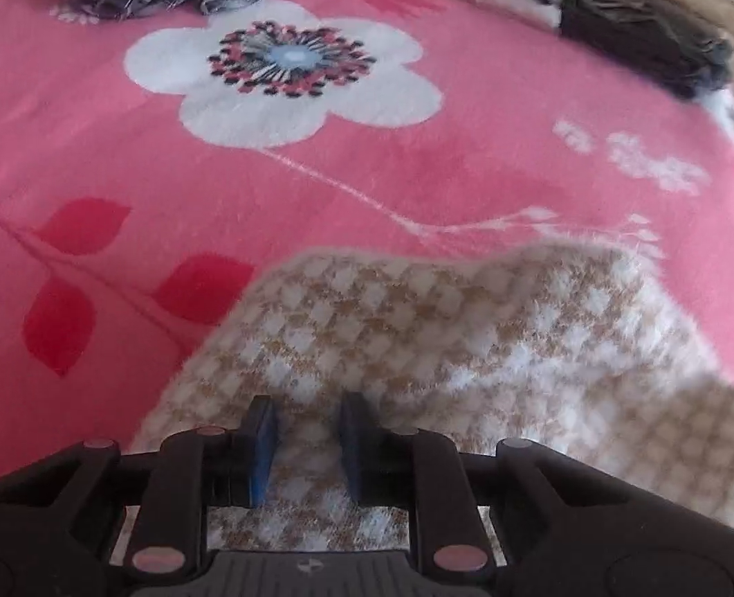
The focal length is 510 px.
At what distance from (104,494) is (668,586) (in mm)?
84

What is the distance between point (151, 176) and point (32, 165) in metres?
0.081

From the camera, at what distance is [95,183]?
0.271 m

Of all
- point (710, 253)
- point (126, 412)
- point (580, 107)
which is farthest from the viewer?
point (580, 107)

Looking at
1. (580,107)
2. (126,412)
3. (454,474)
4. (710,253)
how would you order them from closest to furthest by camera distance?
(454,474)
(126,412)
(710,253)
(580,107)

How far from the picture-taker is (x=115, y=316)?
0.226 metres

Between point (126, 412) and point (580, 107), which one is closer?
point (126, 412)

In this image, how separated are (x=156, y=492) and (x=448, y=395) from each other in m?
0.088

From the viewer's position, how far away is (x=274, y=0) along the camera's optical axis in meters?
0.435

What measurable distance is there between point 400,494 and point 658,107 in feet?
1.744

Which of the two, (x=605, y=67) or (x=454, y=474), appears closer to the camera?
(x=454, y=474)

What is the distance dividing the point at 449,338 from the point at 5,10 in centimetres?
52.6

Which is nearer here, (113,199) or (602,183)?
(113,199)

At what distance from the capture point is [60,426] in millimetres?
188

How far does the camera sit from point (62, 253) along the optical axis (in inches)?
9.45

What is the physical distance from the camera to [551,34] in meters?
0.515

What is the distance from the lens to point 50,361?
20.3cm

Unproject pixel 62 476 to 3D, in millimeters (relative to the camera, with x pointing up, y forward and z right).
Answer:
(-31, 74, -51)

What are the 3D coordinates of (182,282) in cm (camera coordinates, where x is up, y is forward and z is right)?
(0.8, 24.5, -9.1)

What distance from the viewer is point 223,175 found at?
0.971 ft

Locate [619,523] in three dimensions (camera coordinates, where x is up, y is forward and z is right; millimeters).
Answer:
(-32, 64, 37)

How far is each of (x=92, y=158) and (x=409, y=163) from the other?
20.1 centimetres

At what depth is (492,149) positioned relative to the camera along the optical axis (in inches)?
13.84
